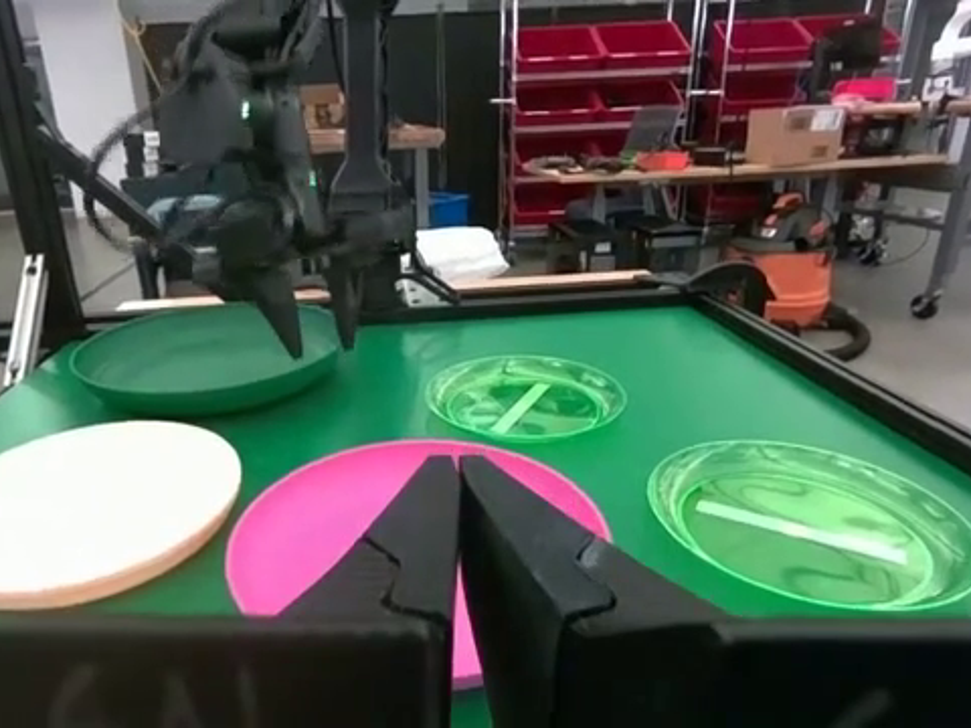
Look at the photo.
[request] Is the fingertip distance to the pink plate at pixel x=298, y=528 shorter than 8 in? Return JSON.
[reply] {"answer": false}
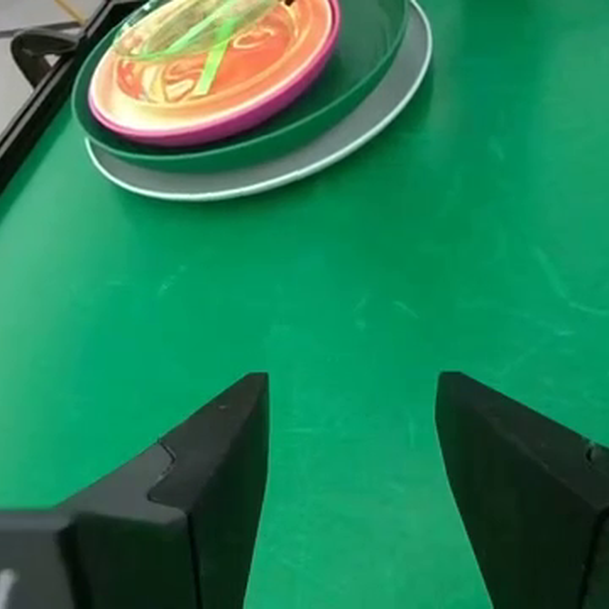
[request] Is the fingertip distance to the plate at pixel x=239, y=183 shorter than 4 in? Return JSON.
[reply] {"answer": false}
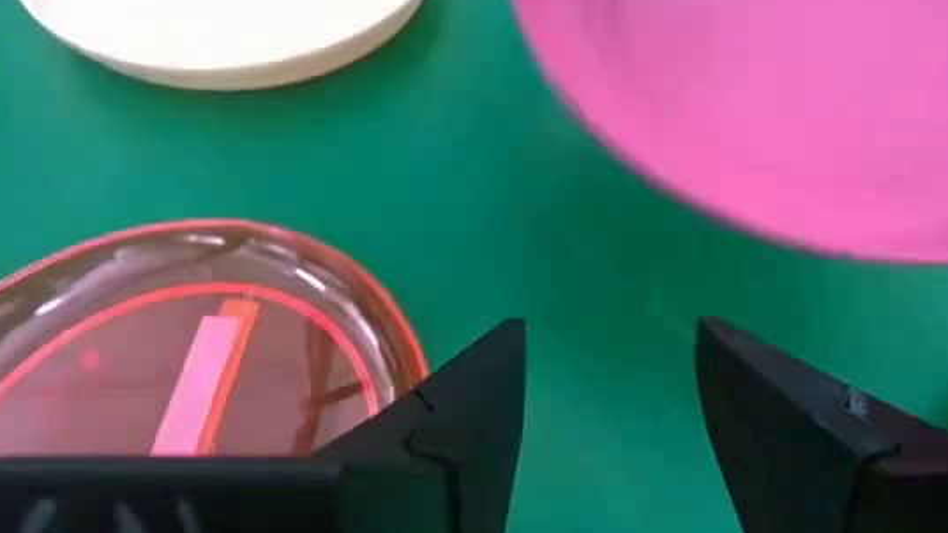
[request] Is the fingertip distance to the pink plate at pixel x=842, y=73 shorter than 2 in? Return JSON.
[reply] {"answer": false}
